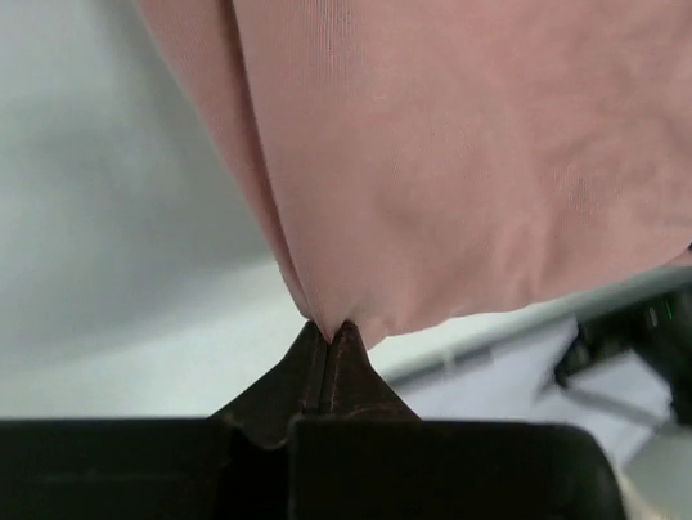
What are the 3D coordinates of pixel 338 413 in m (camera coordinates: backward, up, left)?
(-0.080, -0.025, 0.001)

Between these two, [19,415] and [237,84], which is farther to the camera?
[19,415]

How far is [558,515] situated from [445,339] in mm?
315

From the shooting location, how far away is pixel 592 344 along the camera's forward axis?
439 millimetres

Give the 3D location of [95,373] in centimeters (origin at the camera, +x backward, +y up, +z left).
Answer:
(-22.4, -5.1, 11.2)

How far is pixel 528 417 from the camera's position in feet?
1.677

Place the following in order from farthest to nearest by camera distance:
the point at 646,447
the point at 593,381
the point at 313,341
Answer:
the point at 646,447, the point at 593,381, the point at 313,341

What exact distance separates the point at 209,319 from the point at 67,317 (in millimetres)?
58

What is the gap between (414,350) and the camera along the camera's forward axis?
33.0 centimetres

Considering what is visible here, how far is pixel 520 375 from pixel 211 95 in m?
0.372

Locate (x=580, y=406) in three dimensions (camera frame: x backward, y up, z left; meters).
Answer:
(-0.561, -0.165, -0.266)

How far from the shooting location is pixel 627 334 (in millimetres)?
455

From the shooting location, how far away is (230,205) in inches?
7.81

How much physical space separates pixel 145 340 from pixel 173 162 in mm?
89

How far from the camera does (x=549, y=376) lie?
0.457 m

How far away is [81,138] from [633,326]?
46.0cm

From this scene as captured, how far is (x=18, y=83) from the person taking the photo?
5.61 inches

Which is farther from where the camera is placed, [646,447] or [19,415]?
[646,447]

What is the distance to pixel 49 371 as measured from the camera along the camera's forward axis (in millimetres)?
212

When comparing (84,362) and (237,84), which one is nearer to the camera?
(237,84)

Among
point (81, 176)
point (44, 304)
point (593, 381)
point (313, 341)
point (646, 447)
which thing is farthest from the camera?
point (646, 447)

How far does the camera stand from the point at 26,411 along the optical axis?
0.723ft

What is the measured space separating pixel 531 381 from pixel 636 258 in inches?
11.47
